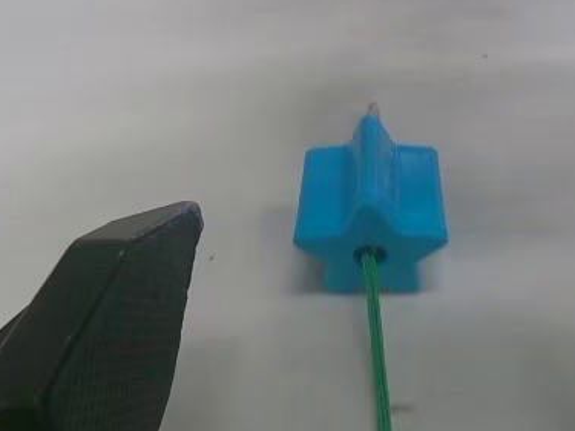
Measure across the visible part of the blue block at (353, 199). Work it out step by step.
Real size: about 3.2 cm
Edges: (301, 199), (442, 199)
Size in the image = 442 - 301 = 141 px
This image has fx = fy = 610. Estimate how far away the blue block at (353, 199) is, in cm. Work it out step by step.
Depth = focal length * real size / size in the image = 610 * 3.2 / 141 = 13.8 cm
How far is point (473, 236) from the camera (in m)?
0.15
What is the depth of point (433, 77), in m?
0.20
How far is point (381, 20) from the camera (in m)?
0.23
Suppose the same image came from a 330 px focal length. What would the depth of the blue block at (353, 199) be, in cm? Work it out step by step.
Depth = focal length * real size / size in the image = 330 * 3.2 / 141 = 7.5 cm
